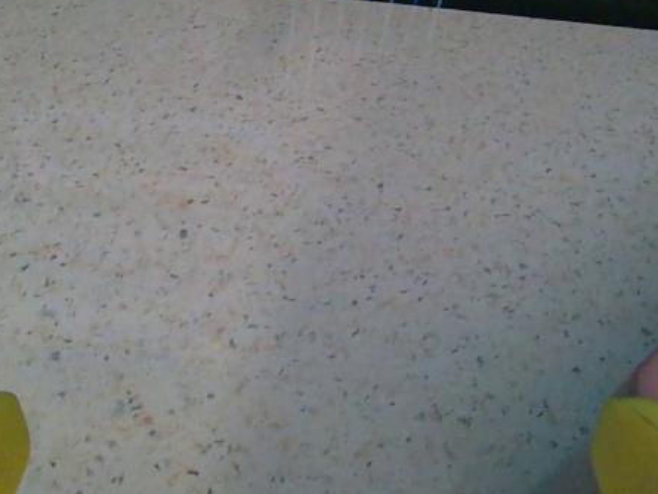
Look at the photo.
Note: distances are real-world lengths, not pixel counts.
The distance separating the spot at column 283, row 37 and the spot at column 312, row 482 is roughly 279mm.
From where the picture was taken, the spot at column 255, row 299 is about 221mm away.
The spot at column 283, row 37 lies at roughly 364mm from the camera.
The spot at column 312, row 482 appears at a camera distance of 178mm.
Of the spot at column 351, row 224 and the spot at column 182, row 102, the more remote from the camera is the spot at column 182, row 102.
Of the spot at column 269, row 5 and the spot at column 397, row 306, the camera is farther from the spot at column 269, row 5.
